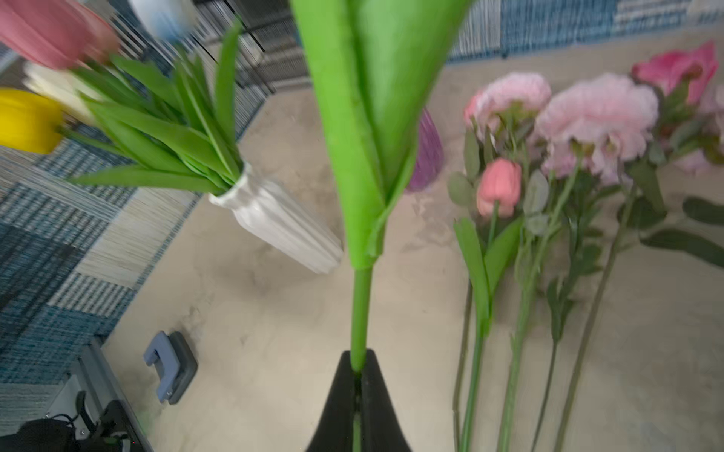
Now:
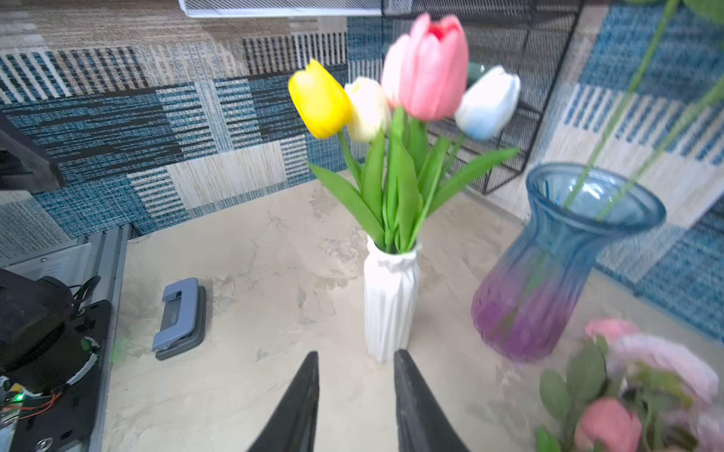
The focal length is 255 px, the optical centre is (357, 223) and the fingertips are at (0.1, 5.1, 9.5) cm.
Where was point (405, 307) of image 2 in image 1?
[291, 220]
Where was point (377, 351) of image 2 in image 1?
[317, 266]
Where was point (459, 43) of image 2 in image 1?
out of view
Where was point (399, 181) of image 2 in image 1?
[148, 131]
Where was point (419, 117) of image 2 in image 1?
[67, 65]
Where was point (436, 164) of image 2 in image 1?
[169, 91]
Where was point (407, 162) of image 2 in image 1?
[122, 111]
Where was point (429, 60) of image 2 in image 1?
out of view
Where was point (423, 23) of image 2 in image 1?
out of view
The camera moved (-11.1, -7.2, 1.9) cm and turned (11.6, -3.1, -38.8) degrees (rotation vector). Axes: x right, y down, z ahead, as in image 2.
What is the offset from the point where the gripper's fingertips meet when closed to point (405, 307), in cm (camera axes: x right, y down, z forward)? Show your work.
In image 1: (291, 220)
Lens distortion: small
Without the rotation = (291, 220) rotated by (-11.6, 3.1, 38.8) degrees = (304, 232)
Disparity in x = 304 - 405 = -101 px
Pixels from centre = 304 - 357 = -53 px
Depth = (focal length × move right - pixels from centre × move ahead) / disparity = (255 × (-11.1) - (-53) × 1.9) / (-101) = (-2830.5 - (-100.7)) / (-101) = -2729.8 / (-101) = 27.0 cm
Right of the camera ≈ 5.1 cm
Down from the camera ≈ 8.3 cm
Offset = (right, down, depth) - fingertips = (5.1, 8.3, 27.0) - (0.1, 5.1, 9.5) = (5.0, 3.2, 17.5) cm
Is that point where the fingertips would close? no
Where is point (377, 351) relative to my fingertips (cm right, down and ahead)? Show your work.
In image 1: (317, 266)
Lens distortion: small
Without the rotation = (317, 266) rotated by (-11.6, 3.1, 38.8) degrees = (293, 285)
Disparity in x = 293 - 377 = -84 px
Pixels from centre = 293 - 357 = -64 px
Depth = (focal length × move right - pixels from centre × move ahead) / disparity = (255 × (-11.1) - (-64) × 1.9) / (-84) = (-2830.5 - (-121.6)) / (-84) = -2708.9 / (-84) = 32.2 cm
Right of the camera ≈ 2.5 cm
Down from the camera ≈ 15.1 cm
Offset = (right, down, depth) - fingertips = (2.5, 15.1, 32.2) - (0.1, 5.1, 9.5) = (2.4, 10.0, 22.7) cm
Is that point where the fingertips would close? no
